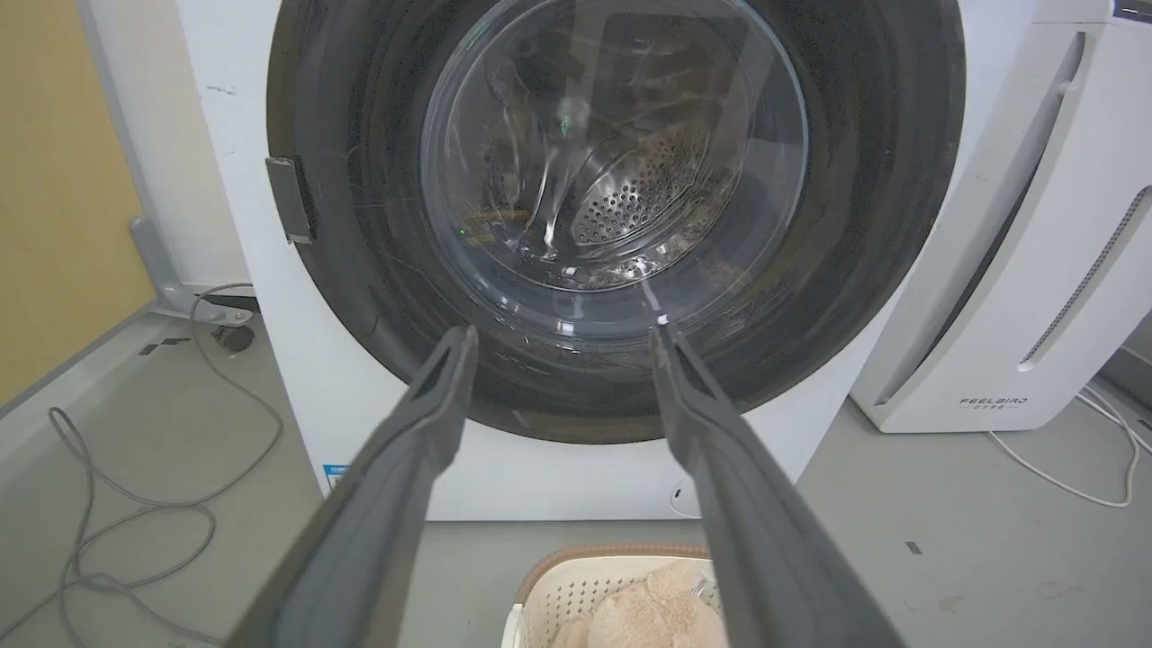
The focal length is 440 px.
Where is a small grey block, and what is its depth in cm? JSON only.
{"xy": [290, 198], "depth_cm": 30.8}
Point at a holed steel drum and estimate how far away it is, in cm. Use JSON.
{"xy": [630, 193], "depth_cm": 41.4}
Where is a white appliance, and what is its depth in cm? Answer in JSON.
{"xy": [1035, 271], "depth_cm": 60.4}
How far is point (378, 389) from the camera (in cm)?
45.4
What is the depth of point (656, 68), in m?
0.346
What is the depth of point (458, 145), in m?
0.358
